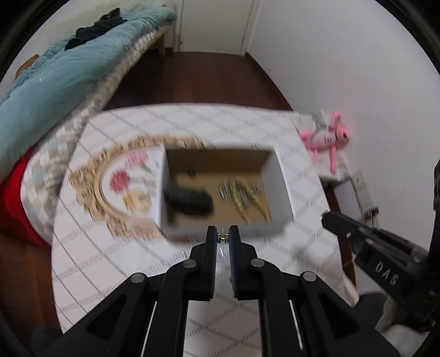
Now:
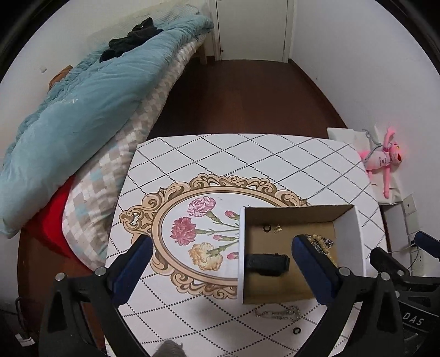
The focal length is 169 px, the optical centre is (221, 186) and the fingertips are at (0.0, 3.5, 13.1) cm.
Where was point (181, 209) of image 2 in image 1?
[119, 165]
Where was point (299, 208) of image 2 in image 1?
[219, 150]
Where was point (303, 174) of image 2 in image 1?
[234, 136]
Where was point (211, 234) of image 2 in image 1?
[142, 182]
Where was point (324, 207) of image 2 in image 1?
[244, 151]
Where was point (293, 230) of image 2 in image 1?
[218, 176]
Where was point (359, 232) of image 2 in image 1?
[281, 172]
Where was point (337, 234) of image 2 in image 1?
[264, 182]
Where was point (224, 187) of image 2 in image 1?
[157, 146]
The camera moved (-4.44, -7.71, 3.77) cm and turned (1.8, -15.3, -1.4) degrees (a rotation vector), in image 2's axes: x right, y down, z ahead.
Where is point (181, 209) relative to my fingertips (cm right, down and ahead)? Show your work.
Same point in image 1: (119, 165)
Lens distortion: too large to triangulate
Depth by eye: about 28.6 cm
Right of the camera: about -7.0 cm
Down from the camera: about 4.1 cm
Offset = (right, down, depth) - fingertips = (-7.0, 4.1, 28.6) - (0.0, 3.5, 13.1) = (-7.0, 0.6, 15.5) cm
Between the fingers? no
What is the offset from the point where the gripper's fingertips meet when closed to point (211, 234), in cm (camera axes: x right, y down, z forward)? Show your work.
Same point in image 1: (142, 182)
Lens distortion: small
Corrected for the turn = (142, 182) rotated by (-1.8, 15.3, 1.4) degrees = (192, 186)
Disparity in y = 186 - 234 = -48 px
Pixels from centre = 186 - 186 = 0 px
Depth = (focal length * move down - pixels from centre * move ahead) / disparity = (169 * (-7.71) - 0 * 3.77) / (-48) = (-1302.99 - 0) / (-48) = -1302.99 / (-48) = 27.1 cm
Right of the camera: about -1.7 cm
Down from the camera: about 8.0 cm
Offset = (right, down, depth) - fingertips = (-1.7, 8.0, 27.1) - (0.0, 3.5, 13.1) = (-1.7, 4.5, 14.0) cm
Between the fingers? no
